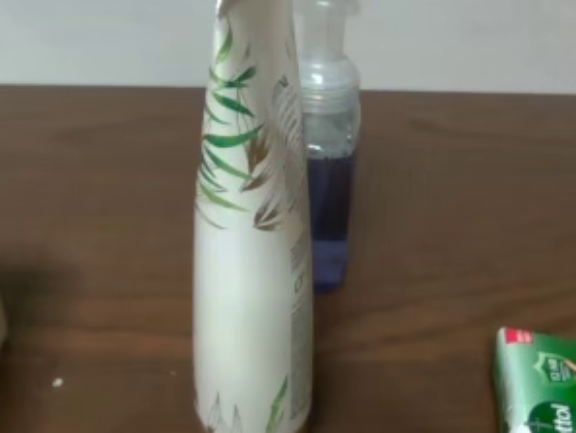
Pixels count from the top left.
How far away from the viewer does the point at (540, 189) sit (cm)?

47.9 cm

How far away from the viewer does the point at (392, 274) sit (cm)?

38.8 cm

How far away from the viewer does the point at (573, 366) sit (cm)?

29.7 cm

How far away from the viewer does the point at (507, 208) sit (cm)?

45.4 cm

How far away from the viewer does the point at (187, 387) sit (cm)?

31.1 cm

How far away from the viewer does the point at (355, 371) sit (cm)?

32.4 cm

